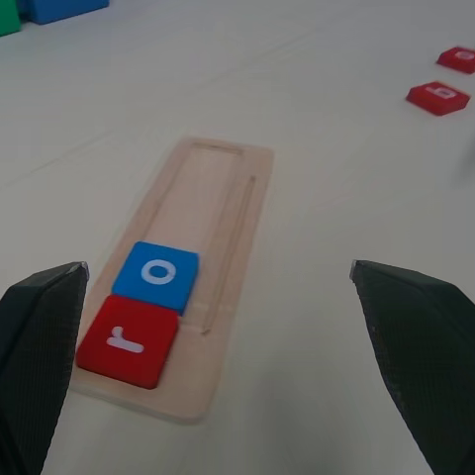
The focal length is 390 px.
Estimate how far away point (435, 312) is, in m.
0.070
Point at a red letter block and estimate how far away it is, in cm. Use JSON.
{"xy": [462, 59], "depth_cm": 32.0}
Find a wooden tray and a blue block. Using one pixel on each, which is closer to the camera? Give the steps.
Wooden tray: at (201, 207), depth ~ 20.3 cm
Blue block: at (156, 276), depth ~ 15.4 cm
Depths: 15.4 < 20.3
Closer to the camera: blue block
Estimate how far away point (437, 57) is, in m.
0.346
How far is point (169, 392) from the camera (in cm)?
13.0
